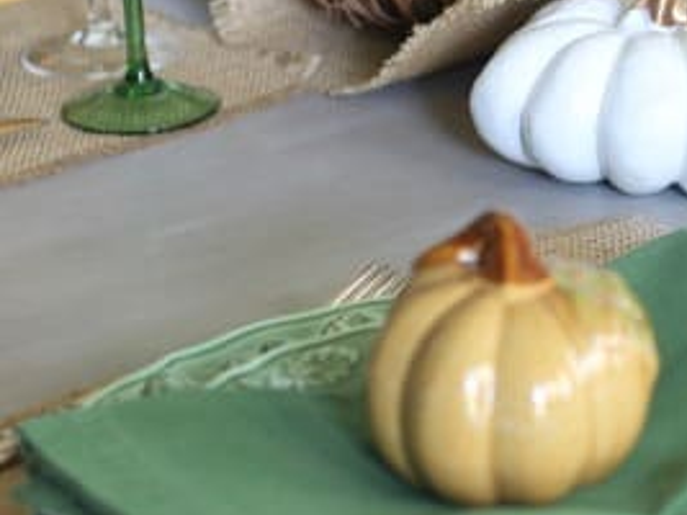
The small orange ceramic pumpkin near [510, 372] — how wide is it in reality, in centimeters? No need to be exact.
About 8 centimeters, judging by the image.
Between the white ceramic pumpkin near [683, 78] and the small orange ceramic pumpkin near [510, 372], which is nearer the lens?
The nearer one is the small orange ceramic pumpkin.
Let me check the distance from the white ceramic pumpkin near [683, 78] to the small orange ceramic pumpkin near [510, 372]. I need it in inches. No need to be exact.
Somewhere around 13 inches.
